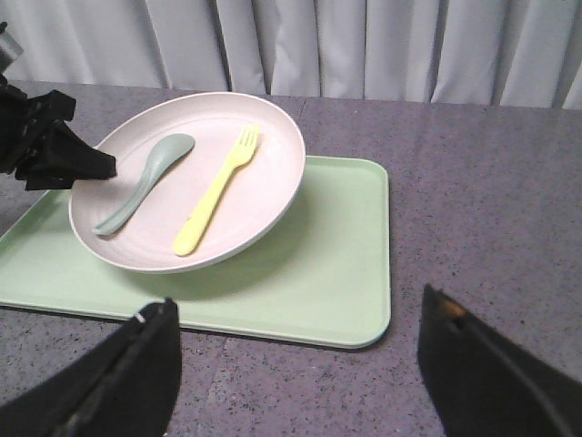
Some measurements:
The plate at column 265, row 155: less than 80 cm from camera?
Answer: Yes
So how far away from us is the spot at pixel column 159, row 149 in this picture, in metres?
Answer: 0.478 m
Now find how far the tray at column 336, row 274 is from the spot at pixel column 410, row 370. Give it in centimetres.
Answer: 10.6 cm
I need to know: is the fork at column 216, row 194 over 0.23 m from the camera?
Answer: Yes
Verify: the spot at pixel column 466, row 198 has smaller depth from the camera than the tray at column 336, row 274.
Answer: No
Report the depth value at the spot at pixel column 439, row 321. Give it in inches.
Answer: 4.0 in
